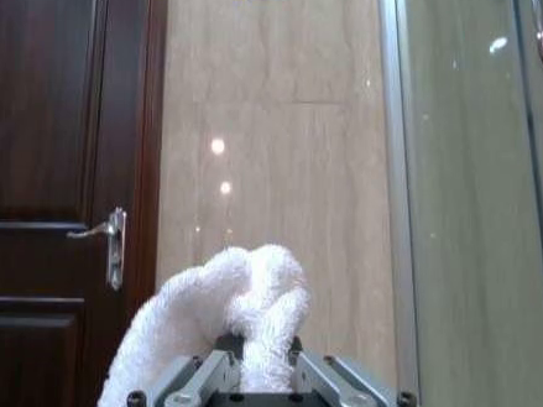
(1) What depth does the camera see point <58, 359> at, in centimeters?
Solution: Roughly 85.9 cm.
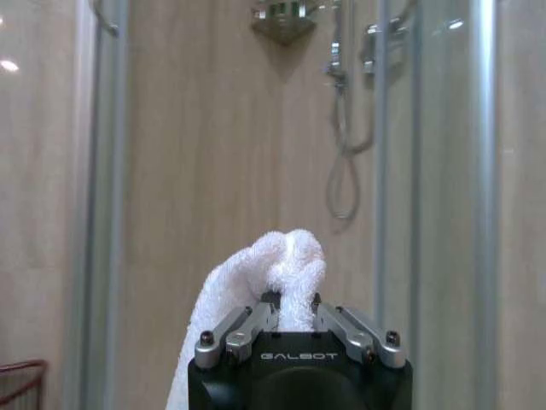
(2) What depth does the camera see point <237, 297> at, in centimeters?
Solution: Roughly 20.2 cm.
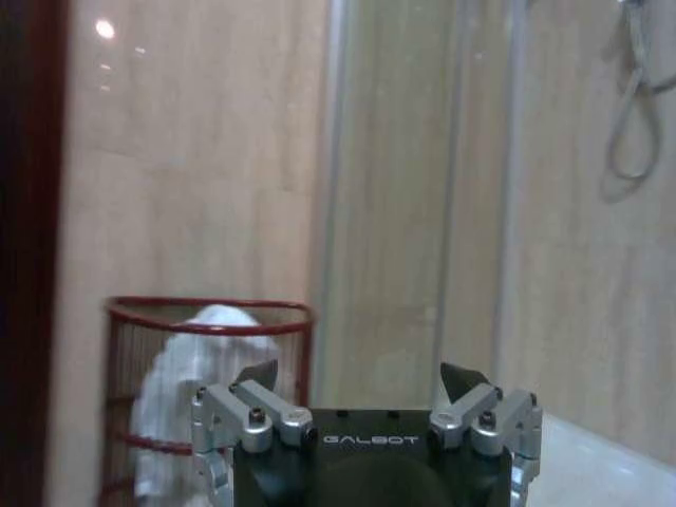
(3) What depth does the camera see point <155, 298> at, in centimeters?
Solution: Roughly 64.9 cm.
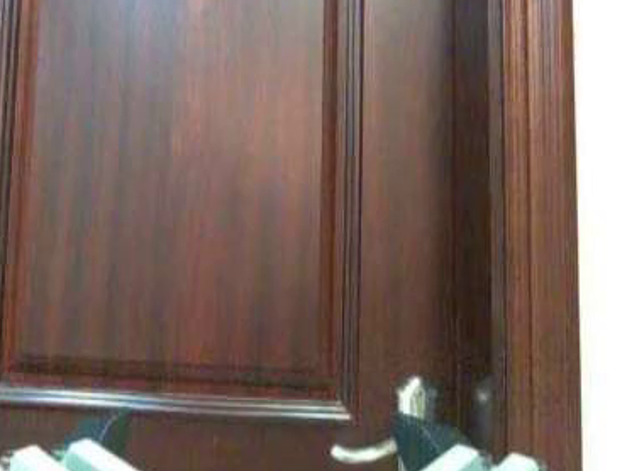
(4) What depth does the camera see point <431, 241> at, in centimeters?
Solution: Roughly 66.6 cm.
